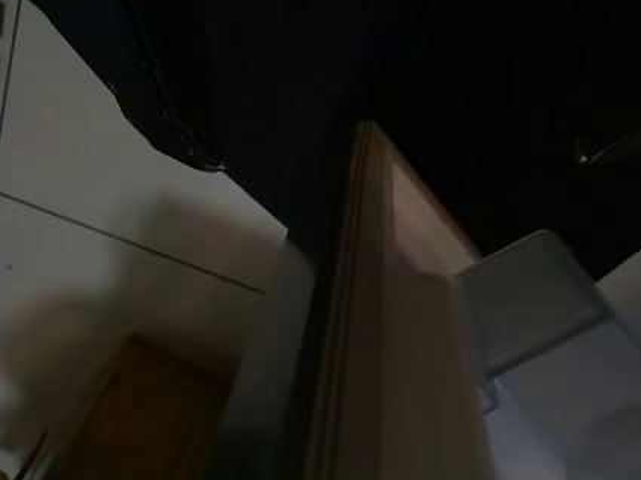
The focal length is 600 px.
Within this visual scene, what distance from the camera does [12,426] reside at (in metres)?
0.861

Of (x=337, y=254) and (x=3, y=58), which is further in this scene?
(x=3, y=58)

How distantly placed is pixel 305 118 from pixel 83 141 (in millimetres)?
247

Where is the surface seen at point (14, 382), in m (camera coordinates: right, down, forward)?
(-0.416, 0.194, 0.832)

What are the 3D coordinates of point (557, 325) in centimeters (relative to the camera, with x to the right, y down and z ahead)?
(9.7, 3.5, 24.1)

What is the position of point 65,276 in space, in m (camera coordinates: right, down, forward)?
(-0.314, 0.046, 0.751)

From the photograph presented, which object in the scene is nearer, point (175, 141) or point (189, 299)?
point (175, 141)

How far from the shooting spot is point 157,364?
737 mm

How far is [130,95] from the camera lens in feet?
0.288

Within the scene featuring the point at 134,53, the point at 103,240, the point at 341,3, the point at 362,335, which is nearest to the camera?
the point at 134,53

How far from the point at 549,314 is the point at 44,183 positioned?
2.011 ft

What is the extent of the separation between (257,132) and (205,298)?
0.232 m

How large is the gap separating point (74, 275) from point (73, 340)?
10.1 centimetres

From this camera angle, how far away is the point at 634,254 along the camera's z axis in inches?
26.17

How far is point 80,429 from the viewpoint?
55.6 cm

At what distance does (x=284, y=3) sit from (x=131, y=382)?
0.421 meters

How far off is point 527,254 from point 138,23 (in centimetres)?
24.8

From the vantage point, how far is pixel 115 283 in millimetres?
752

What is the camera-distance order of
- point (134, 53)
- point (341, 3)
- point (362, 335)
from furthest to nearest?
point (341, 3)
point (362, 335)
point (134, 53)

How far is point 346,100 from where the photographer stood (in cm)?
60.8

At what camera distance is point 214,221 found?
2.291 feet

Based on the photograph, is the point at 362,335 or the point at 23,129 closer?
the point at 362,335

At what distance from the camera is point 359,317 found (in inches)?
8.62
